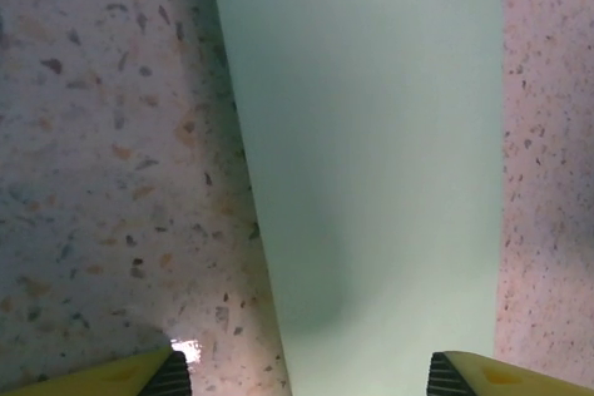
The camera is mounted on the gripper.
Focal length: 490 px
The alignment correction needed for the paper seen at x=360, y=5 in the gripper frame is 1 cm to the right and 6 cm up.
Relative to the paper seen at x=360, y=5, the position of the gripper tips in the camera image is lower.
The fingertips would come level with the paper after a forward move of 4 cm.
